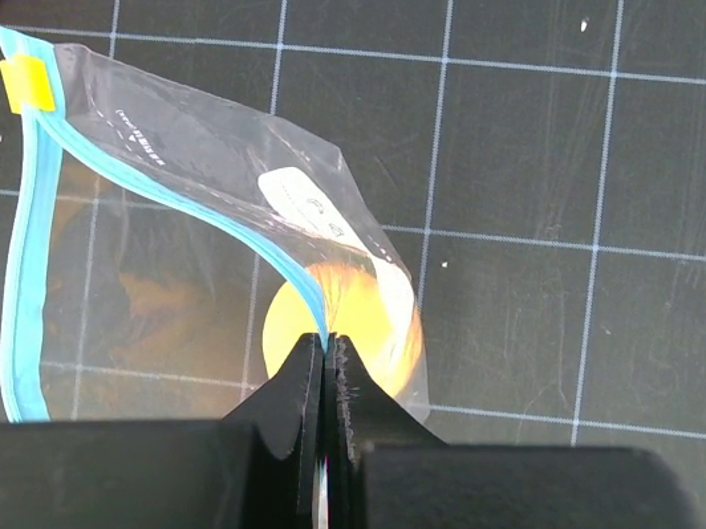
How far away does the spot at pixel [194, 28] sit from the point where this was shot?
33.1 centimetres
How far from the camera would you say the spot at pixel [696, 55] is?
32.8 centimetres
As seen in the photo, which lies farther from the camera: the spot at pixel [155, 495] or the spot at pixel [623, 53]?
the spot at pixel [623, 53]
What distance is the spot at pixel [125, 204] from the camera at?
32.8 centimetres
I'm checking: the spot at pixel [96, 1] further than 51 centimetres from the camera? True or false?
false
I need the actual distance from the spot at pixel [194, 28] to the spot at pixel [155, 495], not the on-screen one.
35.4 centimetres
Give the depth of the spot at pixel [657, 292] relative to the camera.
32.3 centimetres
If I drew a straight line from the spot at pixel [696, 55] to the spot at pixel [125, 204], how long would it be?
36.6 centimetres
